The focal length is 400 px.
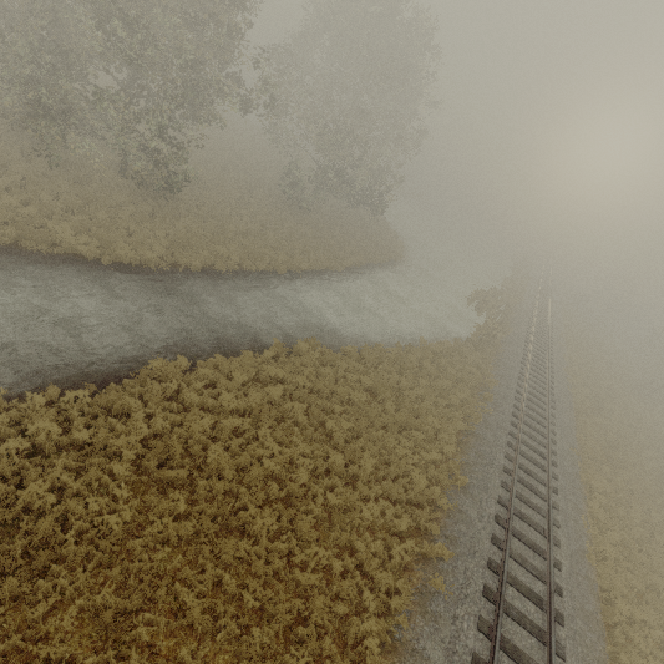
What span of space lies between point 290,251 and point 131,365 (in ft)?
49.7

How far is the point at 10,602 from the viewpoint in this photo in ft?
24.4

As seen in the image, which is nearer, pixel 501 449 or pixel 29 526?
pixel 29 526

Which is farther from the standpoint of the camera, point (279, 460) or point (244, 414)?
point (244, 414)

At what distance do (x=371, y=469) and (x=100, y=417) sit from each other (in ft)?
26.6

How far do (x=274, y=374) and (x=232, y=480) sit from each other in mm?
4684

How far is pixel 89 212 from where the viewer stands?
62.6 feet

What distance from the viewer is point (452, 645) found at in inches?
369

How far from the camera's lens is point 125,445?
414 inches

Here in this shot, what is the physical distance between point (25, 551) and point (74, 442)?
8.88 feet

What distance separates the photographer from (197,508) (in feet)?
33.2

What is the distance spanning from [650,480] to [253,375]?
2330 centimetres

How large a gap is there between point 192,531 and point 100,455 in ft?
9.99

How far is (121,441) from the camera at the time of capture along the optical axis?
1038 cm

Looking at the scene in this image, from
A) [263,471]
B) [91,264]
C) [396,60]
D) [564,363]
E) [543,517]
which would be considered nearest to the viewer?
[263,471]

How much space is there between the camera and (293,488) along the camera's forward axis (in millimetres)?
11535

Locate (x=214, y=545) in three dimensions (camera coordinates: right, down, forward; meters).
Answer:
(-2.75, 5.05, 9.60)

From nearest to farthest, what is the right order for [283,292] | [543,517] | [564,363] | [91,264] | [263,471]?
[263,471] < [543,517] < [91,264] < [283,292] < [564,363]

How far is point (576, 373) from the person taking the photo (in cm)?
3067

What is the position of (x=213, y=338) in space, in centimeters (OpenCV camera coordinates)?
(-467, 25, 1620)

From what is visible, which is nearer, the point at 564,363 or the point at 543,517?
the point at 543,517

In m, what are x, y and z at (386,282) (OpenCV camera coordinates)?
(4.32, -3.85, 30.65)
